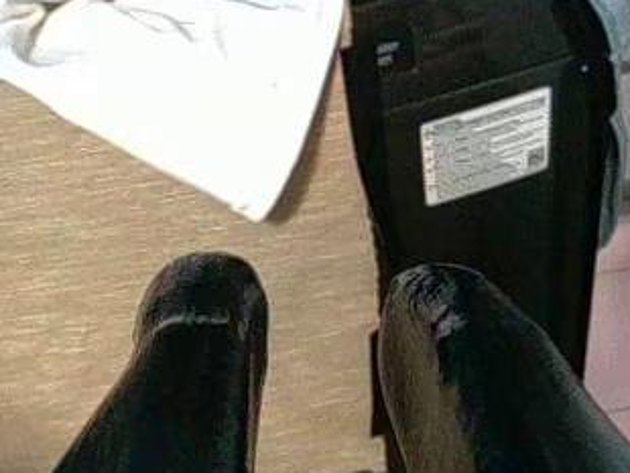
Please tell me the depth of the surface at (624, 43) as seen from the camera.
0.400 meters

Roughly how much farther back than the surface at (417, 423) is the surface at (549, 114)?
0.322 meters

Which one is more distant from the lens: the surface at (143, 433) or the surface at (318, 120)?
the surface at (318, 120)

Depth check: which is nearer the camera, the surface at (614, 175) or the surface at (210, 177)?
the surface at (210, 177)

